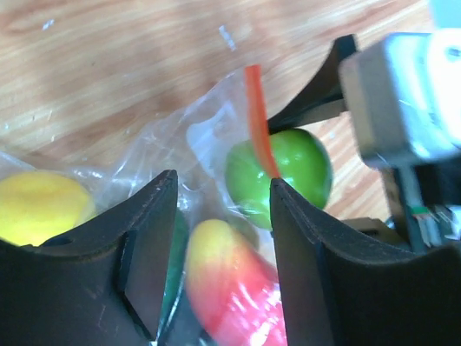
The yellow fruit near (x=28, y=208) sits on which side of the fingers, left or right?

Left

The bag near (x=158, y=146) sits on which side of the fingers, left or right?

Left

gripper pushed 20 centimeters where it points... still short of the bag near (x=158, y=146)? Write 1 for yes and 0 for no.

0

